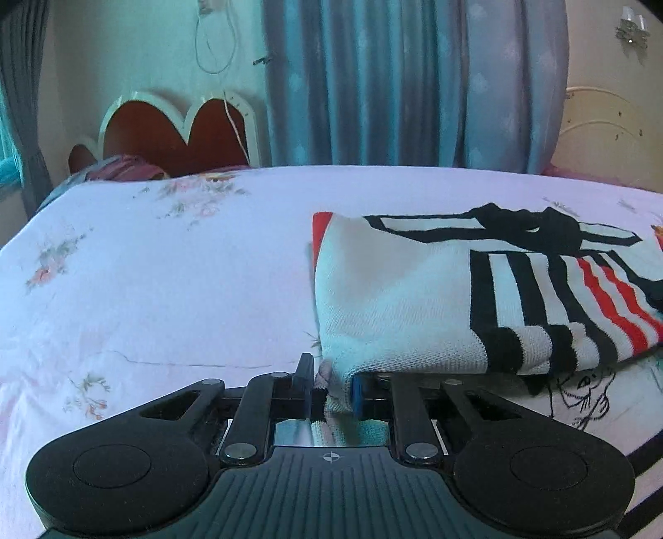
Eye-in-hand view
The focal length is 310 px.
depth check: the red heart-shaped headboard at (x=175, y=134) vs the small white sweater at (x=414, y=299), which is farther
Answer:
The red heart-shaped headboard.
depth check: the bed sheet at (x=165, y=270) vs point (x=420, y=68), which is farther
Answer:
Point (x=420, y=68).
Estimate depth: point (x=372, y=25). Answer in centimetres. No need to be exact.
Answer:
100 centimetres.
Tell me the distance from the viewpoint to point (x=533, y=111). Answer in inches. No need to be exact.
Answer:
43 inches.
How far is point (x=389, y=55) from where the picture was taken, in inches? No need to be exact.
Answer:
43 inches.
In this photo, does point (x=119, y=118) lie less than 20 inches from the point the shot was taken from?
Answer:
No.
